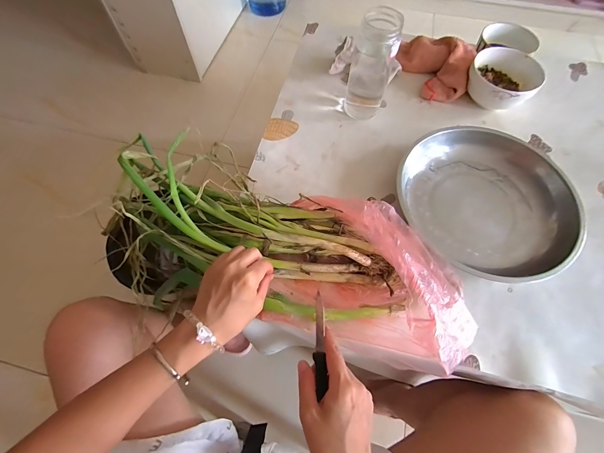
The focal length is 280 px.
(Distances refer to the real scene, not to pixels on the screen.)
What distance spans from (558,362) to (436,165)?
0.331 meters

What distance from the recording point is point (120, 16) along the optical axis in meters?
1.048

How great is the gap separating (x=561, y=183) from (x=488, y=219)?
11.7cm

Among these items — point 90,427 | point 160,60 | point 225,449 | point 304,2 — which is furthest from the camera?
point 304,2

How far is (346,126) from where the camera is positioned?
1.788 feet

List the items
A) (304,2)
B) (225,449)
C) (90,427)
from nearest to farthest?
(90,427), (225,449), (304,2)

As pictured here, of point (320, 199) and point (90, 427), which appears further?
point (320, 199)

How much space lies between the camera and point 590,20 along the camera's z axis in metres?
1.442

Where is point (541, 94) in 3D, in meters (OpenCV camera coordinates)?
(0.486, -0.269, 0.576)

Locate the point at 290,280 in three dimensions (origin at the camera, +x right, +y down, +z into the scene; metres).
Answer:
(-0.017, 0.079, 0.412)

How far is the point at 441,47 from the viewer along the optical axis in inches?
22.73

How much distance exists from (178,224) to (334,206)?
0.220 metres

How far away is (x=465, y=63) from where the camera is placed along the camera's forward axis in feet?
1.812

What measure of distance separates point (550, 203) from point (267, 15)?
1611 mm

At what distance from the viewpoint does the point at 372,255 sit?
1.283 feet

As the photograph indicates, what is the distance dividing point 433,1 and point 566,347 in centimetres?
179.1

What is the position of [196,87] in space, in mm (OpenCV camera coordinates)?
(-456, -603, 1229)

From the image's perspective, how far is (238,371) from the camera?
0.817 metres

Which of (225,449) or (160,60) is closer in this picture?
(225,449)

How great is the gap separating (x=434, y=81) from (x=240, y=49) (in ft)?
3.607

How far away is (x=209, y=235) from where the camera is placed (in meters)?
0.423

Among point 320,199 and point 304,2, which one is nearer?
point 320,199

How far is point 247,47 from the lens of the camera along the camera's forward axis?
4.498 feet
